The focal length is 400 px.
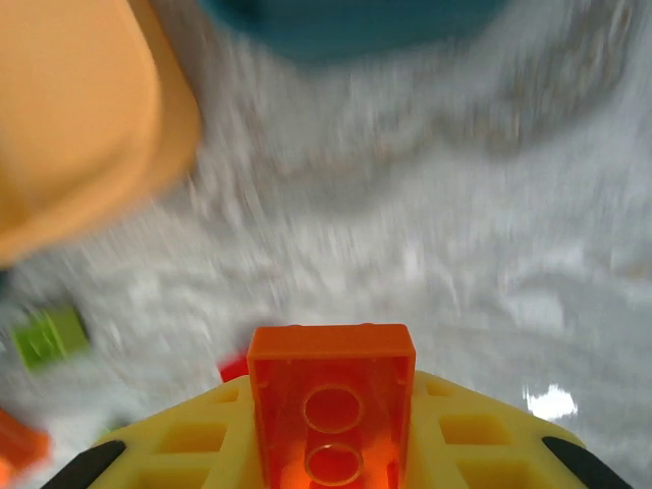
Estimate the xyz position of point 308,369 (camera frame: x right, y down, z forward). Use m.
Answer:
(-0.004, 0.024, 0.076)

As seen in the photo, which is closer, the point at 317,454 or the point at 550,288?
the point at 317,454

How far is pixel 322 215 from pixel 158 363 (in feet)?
0.474

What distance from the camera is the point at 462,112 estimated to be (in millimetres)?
215

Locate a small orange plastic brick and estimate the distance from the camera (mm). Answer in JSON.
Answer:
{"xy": [331, 402], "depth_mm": 77}

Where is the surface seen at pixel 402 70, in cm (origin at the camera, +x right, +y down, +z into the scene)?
(4.2, -9.7, 21.9)

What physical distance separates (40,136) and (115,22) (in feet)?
0.292

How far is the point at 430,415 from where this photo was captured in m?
0.070

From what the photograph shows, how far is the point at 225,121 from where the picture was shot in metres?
0.241

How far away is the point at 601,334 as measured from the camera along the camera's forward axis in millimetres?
207

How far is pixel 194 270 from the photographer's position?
0.249 meters

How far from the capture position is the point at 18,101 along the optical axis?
0.261 m

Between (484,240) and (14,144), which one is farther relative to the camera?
(14,144)

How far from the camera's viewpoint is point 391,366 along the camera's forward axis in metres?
0.076

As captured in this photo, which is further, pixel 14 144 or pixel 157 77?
pixel 14 144

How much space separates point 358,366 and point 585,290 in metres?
0.185

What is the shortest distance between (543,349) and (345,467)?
17.3cm

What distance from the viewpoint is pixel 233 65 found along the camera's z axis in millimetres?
238
